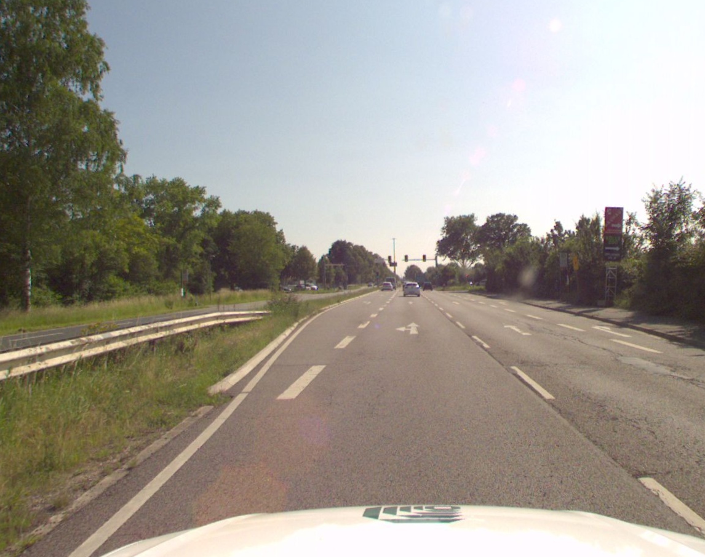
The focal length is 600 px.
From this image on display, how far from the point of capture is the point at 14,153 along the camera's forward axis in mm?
30586

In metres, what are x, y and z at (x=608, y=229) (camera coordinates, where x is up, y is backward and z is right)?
(2.67, -32.17, 14.41)

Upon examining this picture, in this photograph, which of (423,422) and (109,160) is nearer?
(423,422)

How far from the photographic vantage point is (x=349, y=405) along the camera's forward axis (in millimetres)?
7883

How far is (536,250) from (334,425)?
173ft

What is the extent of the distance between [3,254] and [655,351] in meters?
40.9

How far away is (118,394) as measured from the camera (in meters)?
7.79

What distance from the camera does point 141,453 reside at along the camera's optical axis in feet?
20.3

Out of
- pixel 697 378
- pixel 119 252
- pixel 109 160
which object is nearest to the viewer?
pixel 697 378

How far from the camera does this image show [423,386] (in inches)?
355

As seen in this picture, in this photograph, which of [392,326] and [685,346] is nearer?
[685,346]

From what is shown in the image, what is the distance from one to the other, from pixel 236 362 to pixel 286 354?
202cm

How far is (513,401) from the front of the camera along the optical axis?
25.3 feet

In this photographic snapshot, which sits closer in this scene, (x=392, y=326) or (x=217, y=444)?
(x=217, y=444)

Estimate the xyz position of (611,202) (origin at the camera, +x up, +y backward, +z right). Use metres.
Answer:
(4.15, -32.14, 14.59)

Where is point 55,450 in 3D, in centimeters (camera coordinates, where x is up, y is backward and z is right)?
(-165, -609, -285)

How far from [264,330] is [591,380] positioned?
1023cm

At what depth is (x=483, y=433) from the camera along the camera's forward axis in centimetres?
618

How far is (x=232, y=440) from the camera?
641 cm

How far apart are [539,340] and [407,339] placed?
352 centimetres

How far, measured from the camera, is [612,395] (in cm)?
804

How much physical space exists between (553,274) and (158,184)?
54.7 metres

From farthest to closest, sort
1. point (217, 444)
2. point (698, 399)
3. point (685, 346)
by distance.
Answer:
point (685, 346) → point (698, 399) → point (217, 444)
